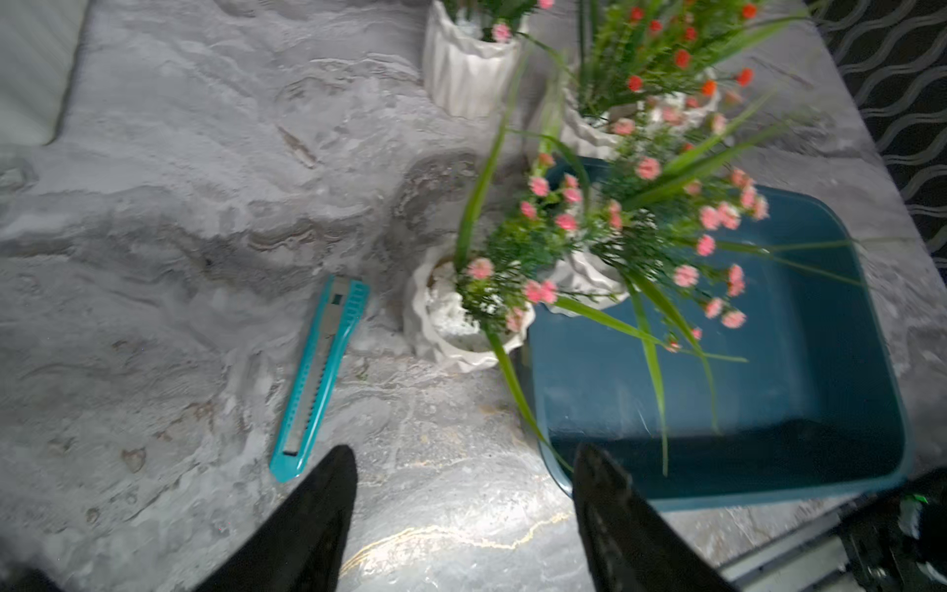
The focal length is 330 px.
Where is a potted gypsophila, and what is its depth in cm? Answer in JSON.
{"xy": [471, 40], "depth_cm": 27.2}
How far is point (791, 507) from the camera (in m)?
0.323
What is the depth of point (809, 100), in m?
0.503
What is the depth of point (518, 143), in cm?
35.7
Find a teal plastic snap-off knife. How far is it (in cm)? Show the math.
Pixel: (343, 299)
Endpoints: (297, 373), (333, 386)
Size in the image = √((333 - 297)² + (386 - 373)²) = 38 px
True size ≈ 2.8 cm
Depth = focal length · true size / size in the image = 330 · 2.8 / 38 = 24.3 cm
